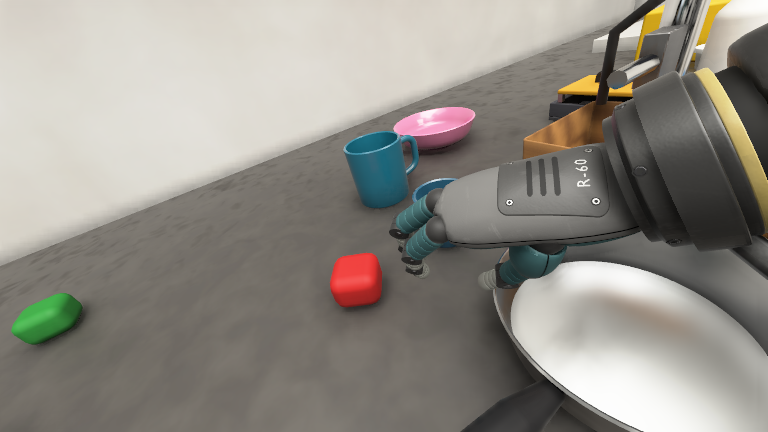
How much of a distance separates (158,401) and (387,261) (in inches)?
9.94

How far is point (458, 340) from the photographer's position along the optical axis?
24.2 cm

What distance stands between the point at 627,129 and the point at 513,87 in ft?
2.934

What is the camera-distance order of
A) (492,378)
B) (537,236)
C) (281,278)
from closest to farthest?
(537,236)
(492,378)
(281,278)

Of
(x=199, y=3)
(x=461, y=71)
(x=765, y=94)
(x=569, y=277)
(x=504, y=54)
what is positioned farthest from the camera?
(x=504, y=54)

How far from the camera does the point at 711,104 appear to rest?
0.083 m

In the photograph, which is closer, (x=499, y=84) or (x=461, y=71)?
(x=499, y=84)

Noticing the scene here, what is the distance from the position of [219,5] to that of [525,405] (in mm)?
875

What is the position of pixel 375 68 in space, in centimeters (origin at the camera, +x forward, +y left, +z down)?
(88.1, 2.6, -45.8)

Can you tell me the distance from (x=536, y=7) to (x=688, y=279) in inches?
51.89

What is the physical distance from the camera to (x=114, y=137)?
2.059 ft

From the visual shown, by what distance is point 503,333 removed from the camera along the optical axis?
0.239 m

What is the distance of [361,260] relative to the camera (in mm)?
294

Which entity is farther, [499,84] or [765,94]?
[499,84]

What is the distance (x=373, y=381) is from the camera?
0.754 feet

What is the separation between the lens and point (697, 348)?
195 mm

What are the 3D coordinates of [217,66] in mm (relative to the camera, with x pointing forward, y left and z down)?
(676, 397, -356)

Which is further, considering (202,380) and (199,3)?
(199,3)

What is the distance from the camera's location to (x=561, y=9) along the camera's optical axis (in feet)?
3.982

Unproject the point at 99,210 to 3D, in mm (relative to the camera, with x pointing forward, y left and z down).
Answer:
(660, 662, -13)

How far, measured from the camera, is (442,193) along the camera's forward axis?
14.8cm

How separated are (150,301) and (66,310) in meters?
0.094

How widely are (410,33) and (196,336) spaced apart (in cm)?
96.6
